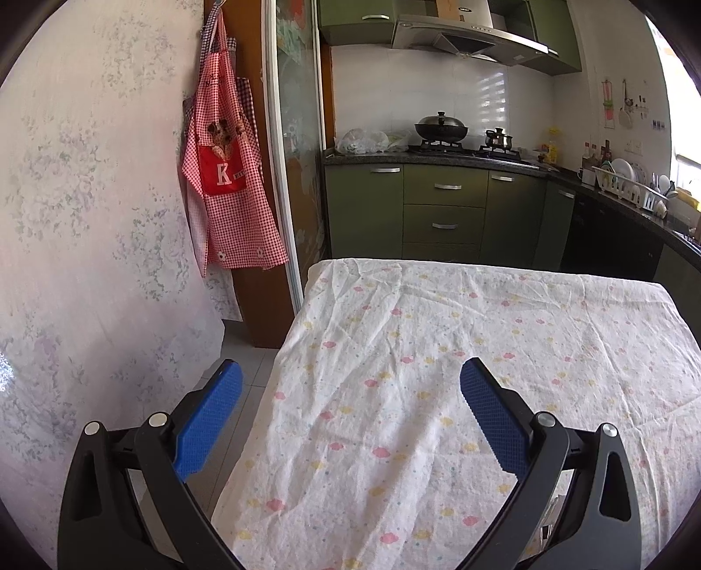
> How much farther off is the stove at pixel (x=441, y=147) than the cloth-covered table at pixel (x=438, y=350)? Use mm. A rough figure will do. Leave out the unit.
1131
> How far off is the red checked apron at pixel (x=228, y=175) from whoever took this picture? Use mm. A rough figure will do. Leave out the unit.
724
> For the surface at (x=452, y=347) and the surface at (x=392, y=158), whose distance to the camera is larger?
surface at (x=392, y=158)
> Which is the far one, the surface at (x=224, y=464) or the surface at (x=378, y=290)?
surface at (x=224, y=464)
